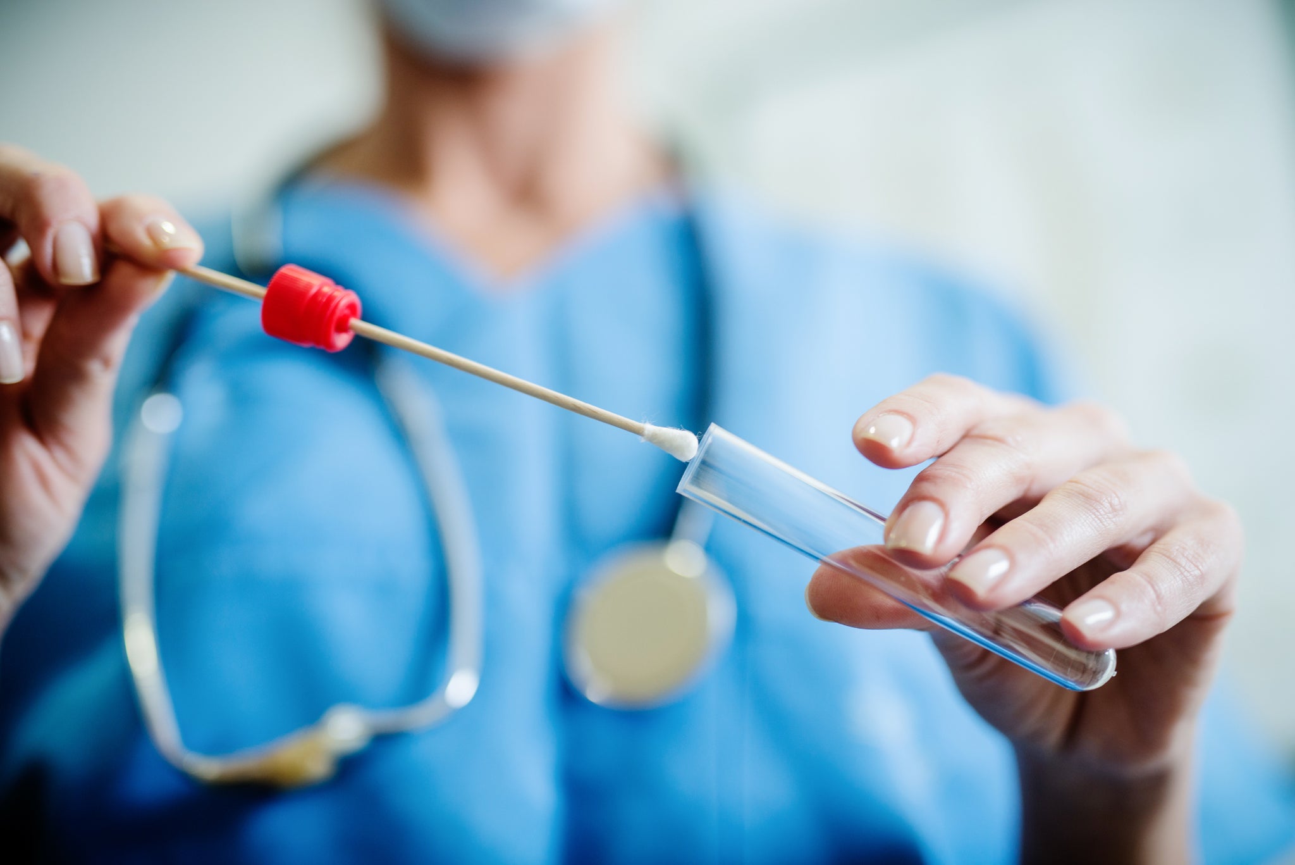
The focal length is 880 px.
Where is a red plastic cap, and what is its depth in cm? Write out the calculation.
Pixel: (308, 309)
Endpoints: (265, 292), (354, 333)
Span in pixels = √((354 - 265)² + (333 - 292)²) = 98 px
Actual span ≈ 1.8 cm
Distance = focal length · actual span / span in pixels = 880 · 1.8 / 98 = 16.2 cm
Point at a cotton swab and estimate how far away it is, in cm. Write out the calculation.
Pixel: (331, 319)
Endpoints: (183, 269), (695, 448)
Span in pixels = √((695 - 183)² + (448 - 269)²) = 542 px
Actual span ≈ 10.0 cm
Distance = focal length · actual span / span in pixels = 880 · 10.0 / 542 = 16.2 cm
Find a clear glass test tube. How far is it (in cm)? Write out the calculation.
Pixel: (869, 560)
Endpoints: (694, 459), (1102, 681)
Span in pixels = √((1102 - 694)² + (681 - 459)²) = 464 px
Actual span ≈ 9.2 cm
Distance = focal length · actual span / span in pixels = 880 · 9.2 / 464 = 17.4 cm
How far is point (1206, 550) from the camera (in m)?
0.173
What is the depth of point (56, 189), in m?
0.180
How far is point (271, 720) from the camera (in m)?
0.260
